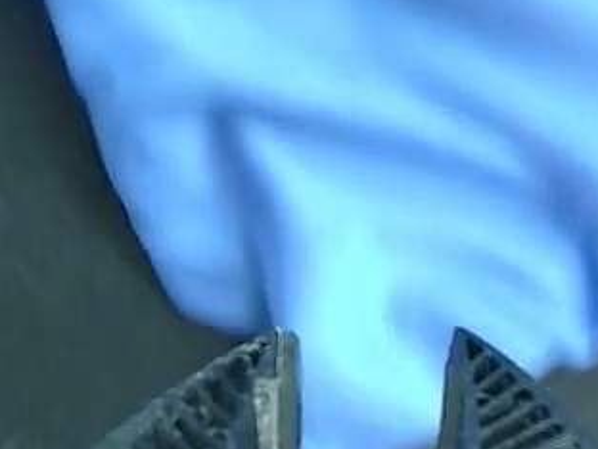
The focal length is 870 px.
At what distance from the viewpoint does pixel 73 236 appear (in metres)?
0.195

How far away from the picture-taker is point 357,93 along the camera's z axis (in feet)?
0.568

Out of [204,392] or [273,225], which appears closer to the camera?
[204,392]

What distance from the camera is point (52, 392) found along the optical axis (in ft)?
0.662

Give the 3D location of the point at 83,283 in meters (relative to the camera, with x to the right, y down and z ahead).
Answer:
(-0.048, 0.013, 0.197)

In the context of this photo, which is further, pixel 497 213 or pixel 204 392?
pixel 497 213

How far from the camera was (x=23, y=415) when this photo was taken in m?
0.203

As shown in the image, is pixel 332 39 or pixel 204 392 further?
pixel 332 39

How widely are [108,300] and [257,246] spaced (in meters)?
0.041

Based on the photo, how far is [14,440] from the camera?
20.4 centimetres

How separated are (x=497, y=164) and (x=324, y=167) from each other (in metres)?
0.035

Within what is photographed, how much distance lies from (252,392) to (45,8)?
10.7 cm

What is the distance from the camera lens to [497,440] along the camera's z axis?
0.343ft

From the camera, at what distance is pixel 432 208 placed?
180mm

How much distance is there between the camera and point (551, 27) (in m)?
0.165

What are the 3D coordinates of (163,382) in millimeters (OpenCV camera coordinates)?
(-31, 36, 201)

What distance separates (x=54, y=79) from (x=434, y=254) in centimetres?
8.9

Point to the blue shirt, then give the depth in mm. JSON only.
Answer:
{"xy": [451, 62], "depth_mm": 171}
